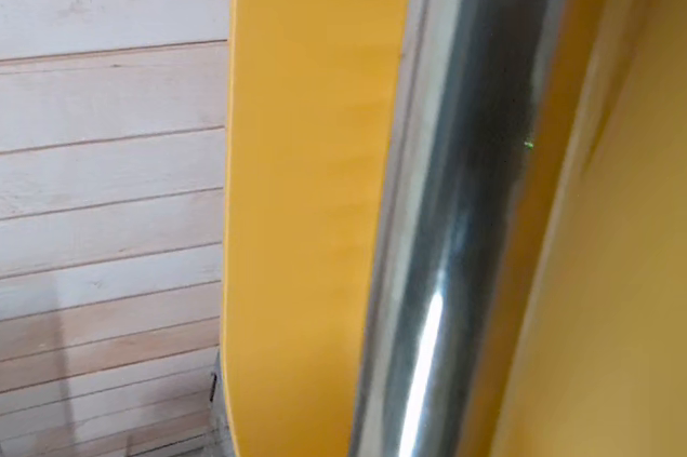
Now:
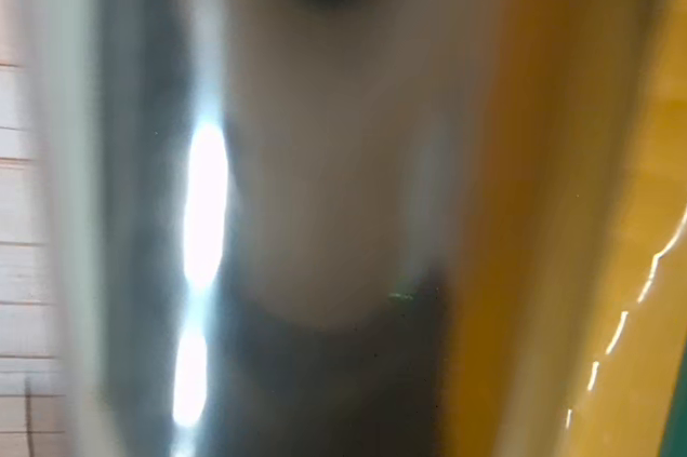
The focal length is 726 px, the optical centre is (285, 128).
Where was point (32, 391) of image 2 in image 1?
out of view
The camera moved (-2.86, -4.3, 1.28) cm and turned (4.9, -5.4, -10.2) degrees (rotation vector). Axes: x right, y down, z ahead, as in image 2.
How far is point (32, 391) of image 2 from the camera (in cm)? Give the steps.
Match in image 1: out of view, so can't triangulate
Depth ≈ 58.2 cm
